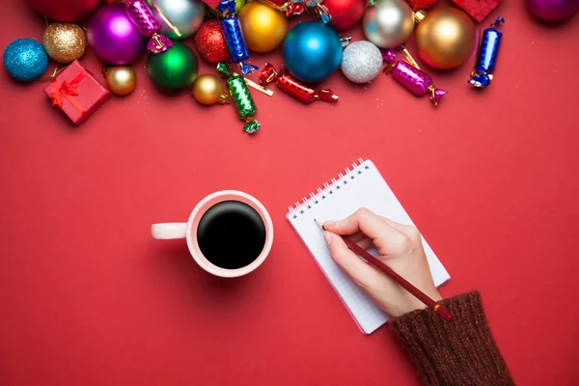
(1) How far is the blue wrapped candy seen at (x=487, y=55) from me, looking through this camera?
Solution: 89.1 cm.
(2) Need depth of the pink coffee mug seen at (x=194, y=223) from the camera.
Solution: 79.7 cm.
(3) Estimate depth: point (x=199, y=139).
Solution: 88.1 cm.
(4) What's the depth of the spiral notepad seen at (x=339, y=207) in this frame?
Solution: 87.8 cm.
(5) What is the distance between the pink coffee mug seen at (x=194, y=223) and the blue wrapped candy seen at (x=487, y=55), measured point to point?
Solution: 36.5 cm.
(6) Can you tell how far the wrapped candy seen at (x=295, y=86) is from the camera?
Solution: 87.6 cm.
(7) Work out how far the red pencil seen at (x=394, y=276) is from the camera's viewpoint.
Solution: 81.1 cm.
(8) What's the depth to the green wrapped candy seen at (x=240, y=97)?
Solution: 86.7 cm.
